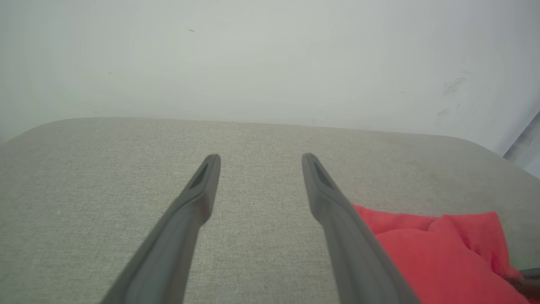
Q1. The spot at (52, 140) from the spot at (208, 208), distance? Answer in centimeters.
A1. 40.5 cm

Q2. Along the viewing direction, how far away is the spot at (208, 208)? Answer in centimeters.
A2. 8.6 cm

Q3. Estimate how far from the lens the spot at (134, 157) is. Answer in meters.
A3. 0.299 m

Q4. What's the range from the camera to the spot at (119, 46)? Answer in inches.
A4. 19.1 in

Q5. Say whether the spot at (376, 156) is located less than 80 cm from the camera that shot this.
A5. yes

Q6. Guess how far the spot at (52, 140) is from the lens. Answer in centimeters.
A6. 31.9 cm

